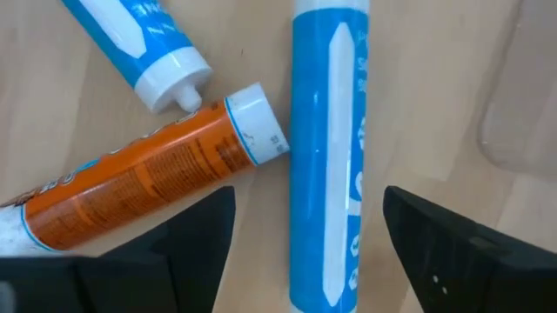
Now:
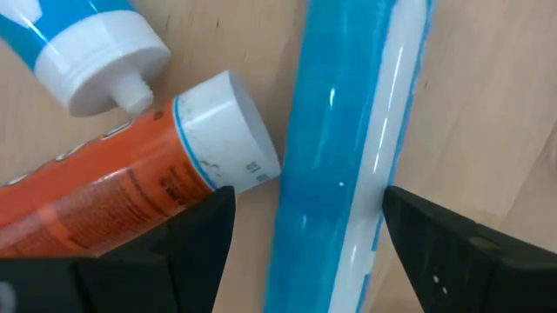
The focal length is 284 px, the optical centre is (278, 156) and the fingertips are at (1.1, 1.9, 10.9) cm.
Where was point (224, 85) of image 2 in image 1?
[256, 88]
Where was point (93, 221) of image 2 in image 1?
[170, 174]
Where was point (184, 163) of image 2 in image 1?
[232, 135]
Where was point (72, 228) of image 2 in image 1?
[155, 179]
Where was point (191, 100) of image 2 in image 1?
[236, 98]
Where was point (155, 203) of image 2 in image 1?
[210, 162]
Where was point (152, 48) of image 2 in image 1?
[203, 69]
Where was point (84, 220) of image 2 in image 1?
[164, 174]
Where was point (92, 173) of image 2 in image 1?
[171, 143]
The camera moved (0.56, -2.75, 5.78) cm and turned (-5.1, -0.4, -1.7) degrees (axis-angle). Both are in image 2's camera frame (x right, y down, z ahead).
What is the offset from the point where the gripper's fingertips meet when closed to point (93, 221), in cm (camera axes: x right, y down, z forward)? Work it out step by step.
Same point in image 1: (170, 174)
Lens distortion: small
With the camera's turn undone = (170, 174) rotated by (5.1, 0.4, 1.7) degrees = (172, 146)
Disparity in x = 172 − 93 = 79 px
Pixels from centre = 172 − 278 = -106 px
Depth = (focal length × move right − pixels from centre × move ahead) / disparity = (284 × 0.56 − (-106) × 5.78) / 79 = (159.04 − (-612.68)) / 79 = 771.72 / 79 = 9.8 cm
Right of the camera ≈ -6.5 cm
Down from the camera ≈ 2.3 cm
Offset = (right, down, depth) − fingertips = (-6.5, 2.3, 9.8) − (1.1, 1.9, 10.9) = (-7.6, 0.4, -1.1) cm
Would closing now pinch that exact spot? no
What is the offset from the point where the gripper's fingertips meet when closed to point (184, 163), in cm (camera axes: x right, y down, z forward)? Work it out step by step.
Same point in image 1: (232, 135)
Lens distortion: small
With the camera's turn undone = (232, 135) rotated by (5.1, 0.4, 1.7) degrees = (235, 108)
Disparity in y = 108 − 163 = -55 px
Pixels from centre = 108 − 156 = -48 px
Depth = (focal length × move down − pixels from centre × move ahead) / disparity = (284 × (-2.75) − (-48) × 5.78) / (-55) = (-781 − (-277.44)) / (-55) = -503.56 / (-55) = 9.2 cm
Right of the camera = (x − centre x) × depth / focal length = (184 − 278) × 9.2 / 284 = -3.0 cm
Down from the camera = (y − centre y) × depth / focal length = (163 − 156) × 9.2 / 284 = 0.2 cm
Offset = (right, down, depth) − fingertips = (-3.0, 0.2, 9.2) − (1.1, 1.9, 10.9) = (-4.1, -1.7, -1.7) cm
Would closing now pinch that exact spot? no
